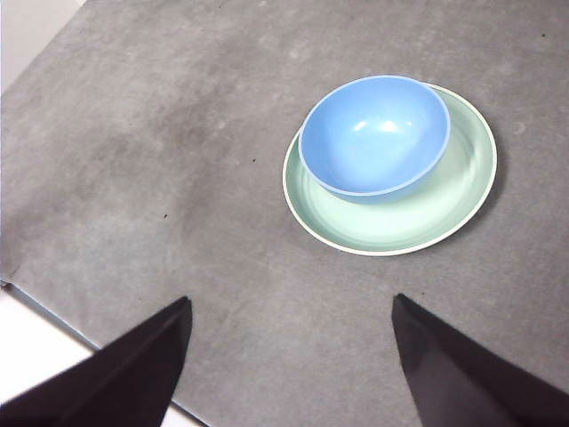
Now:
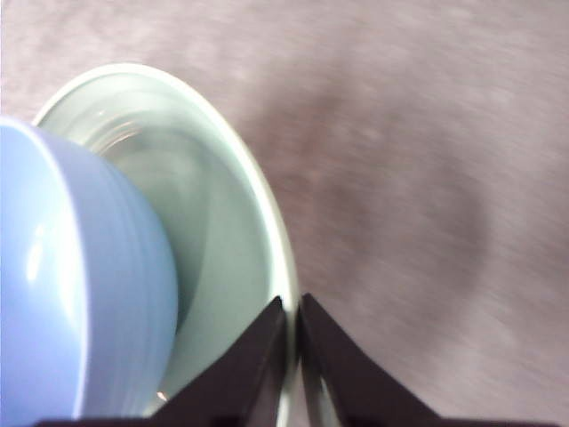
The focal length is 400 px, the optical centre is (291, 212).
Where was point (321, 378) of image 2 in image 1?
on the gripper
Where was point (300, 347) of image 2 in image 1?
on the gripper
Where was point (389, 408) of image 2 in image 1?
on the gripper
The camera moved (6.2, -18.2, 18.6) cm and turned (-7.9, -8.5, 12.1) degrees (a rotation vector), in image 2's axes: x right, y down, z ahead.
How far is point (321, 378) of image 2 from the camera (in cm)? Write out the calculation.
Same point in image 1: it moves with the camera, so can't triangulate
Depth ~ 8.5 cm
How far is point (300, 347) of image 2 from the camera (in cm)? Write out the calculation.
Same point in image 1: it moves with the camera, so can't triangulate
Depth ~ 11.6 cm
